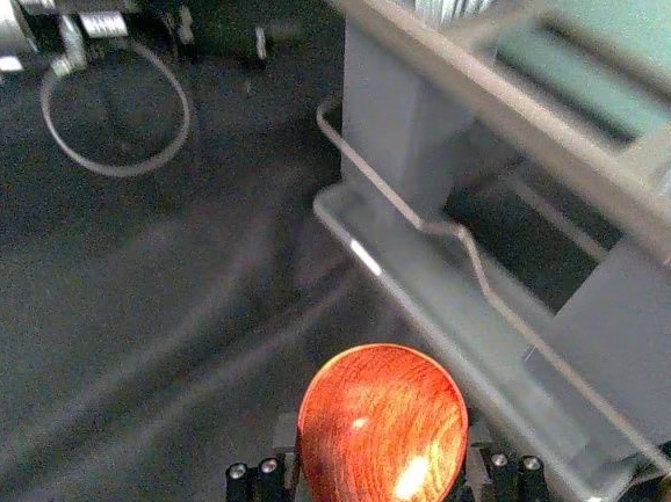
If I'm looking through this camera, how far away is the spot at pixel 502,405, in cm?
about 23.8 cm
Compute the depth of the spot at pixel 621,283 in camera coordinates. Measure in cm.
about 15.0 cm
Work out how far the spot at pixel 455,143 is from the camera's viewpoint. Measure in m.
about 0.237 m
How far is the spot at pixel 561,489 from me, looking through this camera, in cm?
about 21.8 cm
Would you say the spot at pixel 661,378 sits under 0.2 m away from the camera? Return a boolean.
true
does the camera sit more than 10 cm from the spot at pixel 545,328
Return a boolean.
true
